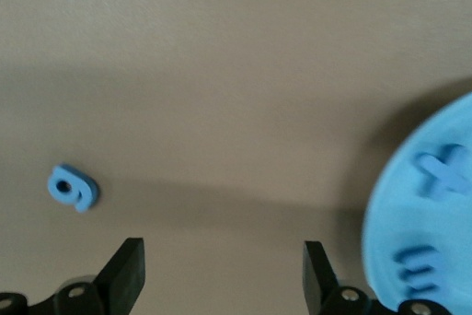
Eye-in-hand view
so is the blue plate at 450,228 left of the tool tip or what no
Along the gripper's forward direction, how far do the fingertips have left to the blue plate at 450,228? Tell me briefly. 2.7 inches in the pointing direction.
